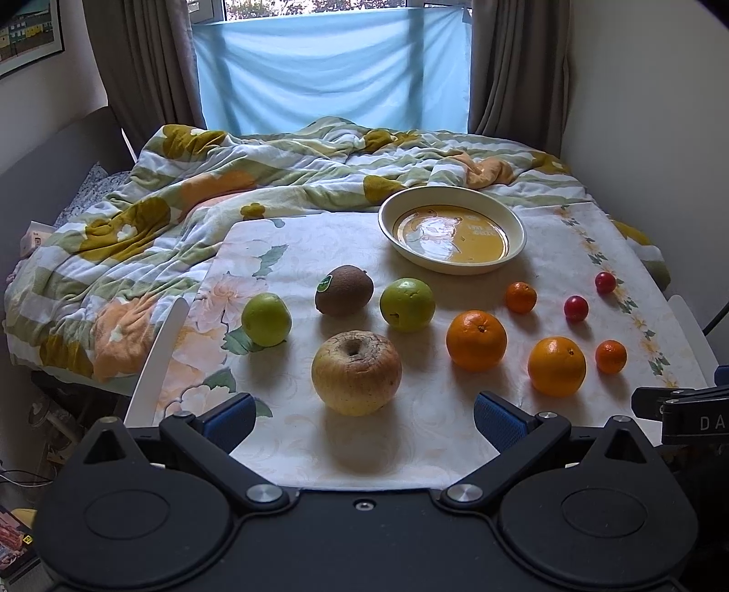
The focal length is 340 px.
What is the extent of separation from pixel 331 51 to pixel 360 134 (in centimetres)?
50.2

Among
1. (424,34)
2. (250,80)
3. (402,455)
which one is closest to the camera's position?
(402,455)

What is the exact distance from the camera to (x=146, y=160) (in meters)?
0.90

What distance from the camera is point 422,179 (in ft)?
3.03

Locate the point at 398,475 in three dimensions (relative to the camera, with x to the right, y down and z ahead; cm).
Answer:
(2.6, 12.2, 24.3)

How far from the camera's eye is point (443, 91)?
1324mm

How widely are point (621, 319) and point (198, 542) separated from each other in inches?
18.01

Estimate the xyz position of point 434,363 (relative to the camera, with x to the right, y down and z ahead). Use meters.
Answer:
(0.066, 0.042, 0.314)

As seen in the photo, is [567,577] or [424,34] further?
[424,34]

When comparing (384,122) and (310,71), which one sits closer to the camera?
(310,71)

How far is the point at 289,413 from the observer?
28.4 cm

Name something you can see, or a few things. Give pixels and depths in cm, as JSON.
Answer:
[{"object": "apple", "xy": [356, 372], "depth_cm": 24.2}, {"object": "bare plate", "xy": [452, 230], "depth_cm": 44.8}]

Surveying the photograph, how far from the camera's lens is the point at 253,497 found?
0.06 m

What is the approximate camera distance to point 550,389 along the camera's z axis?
26.2 cm

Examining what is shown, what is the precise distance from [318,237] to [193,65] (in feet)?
4.34

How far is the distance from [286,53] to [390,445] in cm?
162.8

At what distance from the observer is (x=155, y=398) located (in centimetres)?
28.3

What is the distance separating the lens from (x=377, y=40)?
1.14m
